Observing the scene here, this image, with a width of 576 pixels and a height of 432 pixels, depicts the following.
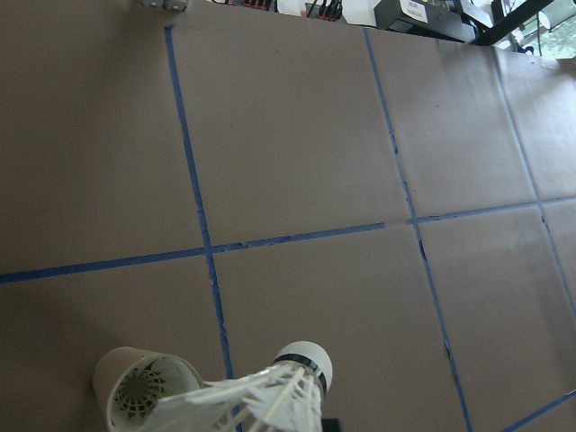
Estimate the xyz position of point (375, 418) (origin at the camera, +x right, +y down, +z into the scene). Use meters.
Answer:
(0.130, 0.289, 0.627)

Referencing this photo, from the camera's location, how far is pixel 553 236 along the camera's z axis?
927mm

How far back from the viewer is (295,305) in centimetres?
61.4

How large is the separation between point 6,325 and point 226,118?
38.8cm

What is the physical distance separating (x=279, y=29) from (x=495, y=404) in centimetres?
75.1

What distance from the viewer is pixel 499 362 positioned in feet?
2.502

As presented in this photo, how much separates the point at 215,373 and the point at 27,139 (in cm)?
36.9

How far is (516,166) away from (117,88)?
81.6 cm

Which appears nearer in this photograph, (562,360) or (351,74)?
(351,74)

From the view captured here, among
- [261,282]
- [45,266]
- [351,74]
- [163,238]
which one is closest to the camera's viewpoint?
[45,266]

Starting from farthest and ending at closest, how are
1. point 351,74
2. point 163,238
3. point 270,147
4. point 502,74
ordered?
point 502,74
point 351,74
point 270,147
point 163,238

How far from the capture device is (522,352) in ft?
2.609

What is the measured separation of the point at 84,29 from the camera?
57.3 centimetres

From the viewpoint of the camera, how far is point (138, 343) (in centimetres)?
51.1

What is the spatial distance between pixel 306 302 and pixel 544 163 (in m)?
0.718

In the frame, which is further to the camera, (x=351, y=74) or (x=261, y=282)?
(x=351, y=74)

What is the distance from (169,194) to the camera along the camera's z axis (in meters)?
0.571

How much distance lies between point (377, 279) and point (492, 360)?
10.94 inches

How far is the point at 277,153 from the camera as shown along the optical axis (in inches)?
26.16

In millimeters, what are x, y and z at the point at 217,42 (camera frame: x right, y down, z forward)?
(-111, -284, 664)

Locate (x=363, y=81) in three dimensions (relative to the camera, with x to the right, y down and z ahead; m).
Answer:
(0.140, -0.265, 0.787)

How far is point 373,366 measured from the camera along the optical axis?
0.646 meters
